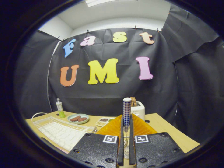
camera to the white toaster @ (138, 109) longer than camera to the spoon @ (127, 109)? -> Yep.
Estimate how far the pale green plate @ (78, 118) lies from the spoon @ (127, 109) in the physical scene. Use meters. Round it. -> 0.65 m.
Which one is deeper in the image, the pale green plate @ (78, 118) or pixel (135, 94)? -> Pixel (135, 94).
Is pixel (155, 39) less than 0.4 m out from the lens? -> Nope.
Tell me the distance from the viewpoint to pixel (117, 49). Use meters. Round it. -> 0.85 m.
How much depth separates pixel (170, 62) from pixel (75, 41)? Use meters. Round it. -> 0.26 m.
checking depth order, pixel (86, 108) or pixel (189, 90) nearer the camera? -> Pixel (189, 90).
